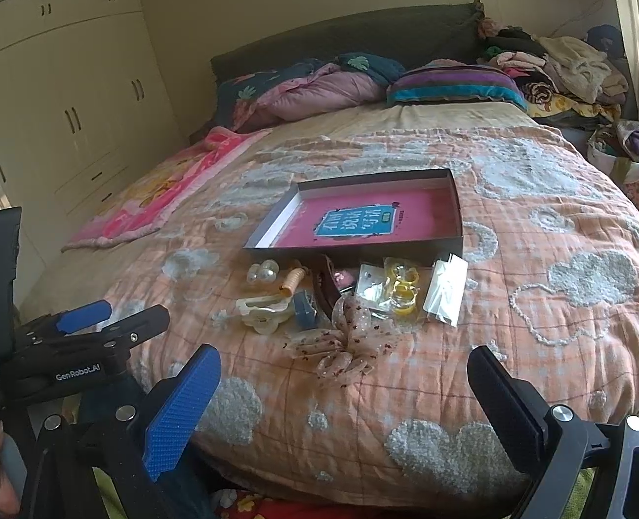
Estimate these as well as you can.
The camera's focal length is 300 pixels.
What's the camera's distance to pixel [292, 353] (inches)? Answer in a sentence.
The range from the camera to pixel [292, 353] is 11.6 in.
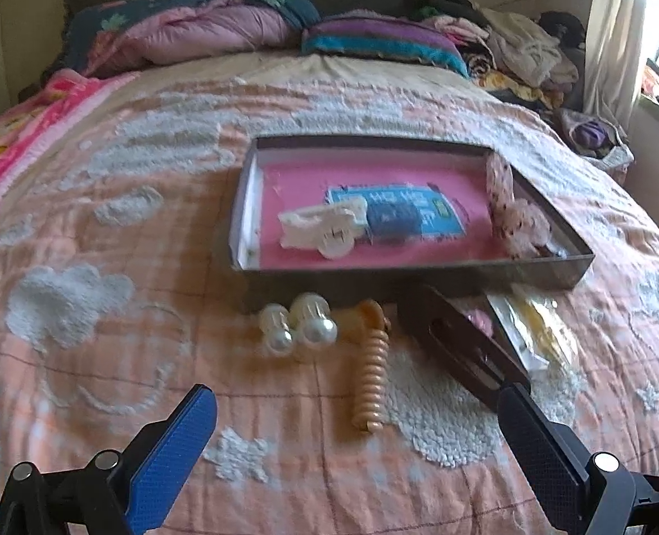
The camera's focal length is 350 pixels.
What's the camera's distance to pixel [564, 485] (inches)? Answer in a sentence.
The range from the camera to pixel [564, 485] is 2.1 in.
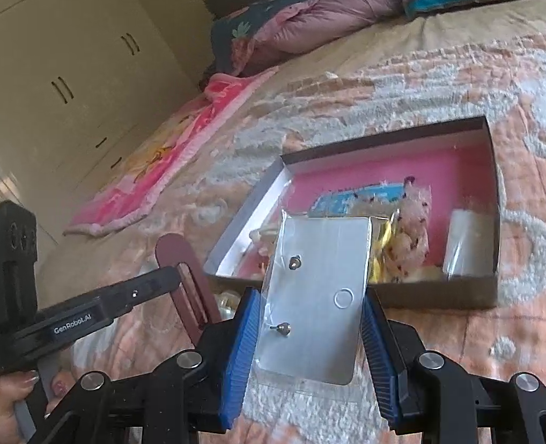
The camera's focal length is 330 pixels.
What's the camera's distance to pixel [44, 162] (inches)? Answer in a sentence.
The range from the camera to pixel [44, 162] is 74.2 in.
